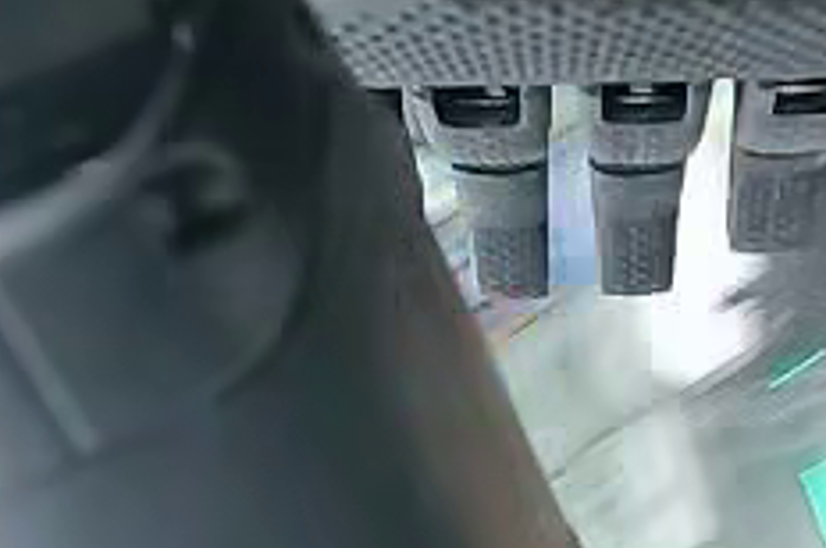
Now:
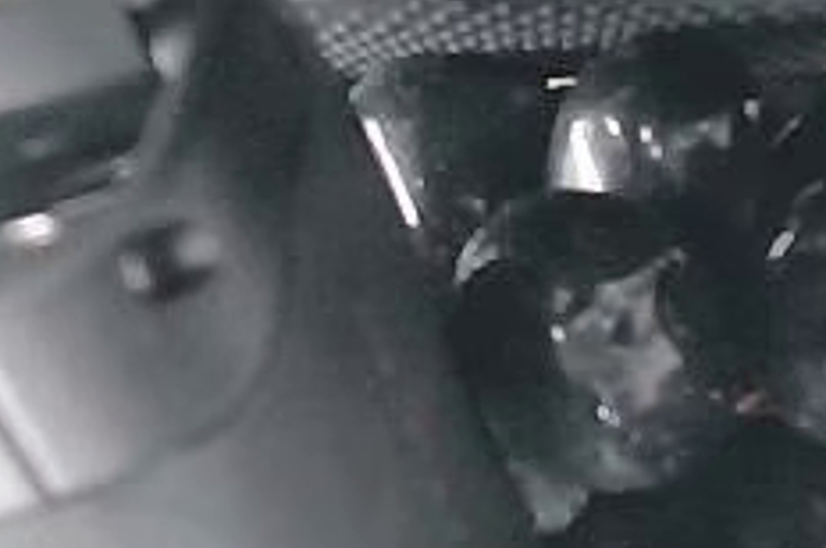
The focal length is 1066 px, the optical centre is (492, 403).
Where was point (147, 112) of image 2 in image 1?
moved
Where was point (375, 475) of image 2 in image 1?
moved
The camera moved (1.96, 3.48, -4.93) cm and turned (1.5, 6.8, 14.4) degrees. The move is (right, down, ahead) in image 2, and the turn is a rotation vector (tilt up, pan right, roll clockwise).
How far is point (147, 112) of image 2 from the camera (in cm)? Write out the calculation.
In image 1: it moved, so can't triangulate
Depth by eye ≈ 5.0 cm
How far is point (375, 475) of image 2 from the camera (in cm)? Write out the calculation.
In image 1: it moved, so can't triangulate
Depth by eye ≈ 6.1 cm
